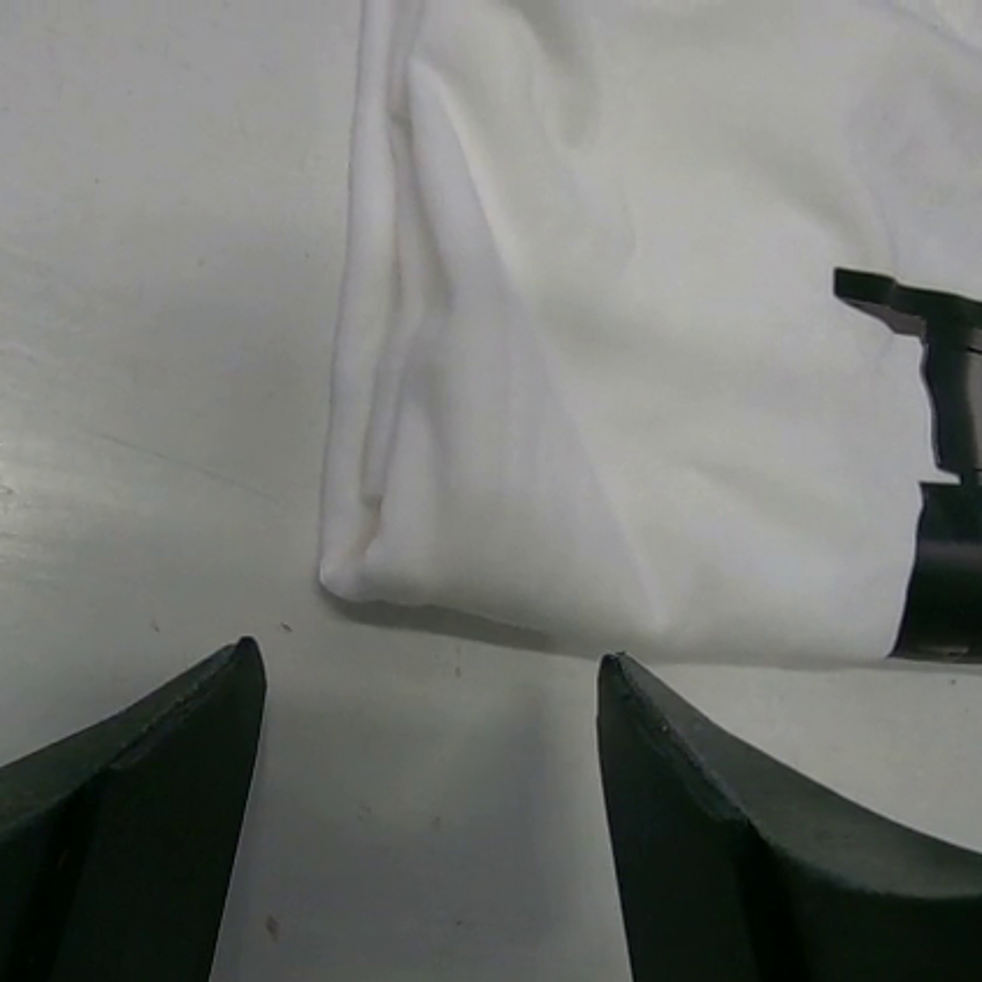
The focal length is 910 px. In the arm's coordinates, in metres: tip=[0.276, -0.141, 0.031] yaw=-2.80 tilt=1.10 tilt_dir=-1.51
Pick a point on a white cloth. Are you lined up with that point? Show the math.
White cloth: pixel (618, 428)
Going straight down, the gripper lands at: (382, 673)
Offset right in the image ≈ 0.035 m
Offset up in the image ≈ 0.045 m
Image right, in the arm's axes = (cos(yaw), sin(yaw)) = (cos(-2.80), sin(-2.80)) = (-0.942, -0.335)
Image up, in the arm's axes = (-sin(yaw), cos(yaw)) = (0.335, -0.942)
Move = offset right × image right + offset up × image up = 0.035 × (-0.942, -0.335) + 0.045 × (0.335, -0.942) = (-0.018, -0.054) m
Goal = tip + move = (0.276, -0.141) + (-0.018, -0.054) = (0.258, -0.195) m
Distance to move = √((-0.018)² + (-0.054)²) = 0.057 m
Lined up (within 0.02 m)? 0.057 ≥ 0.02, so no
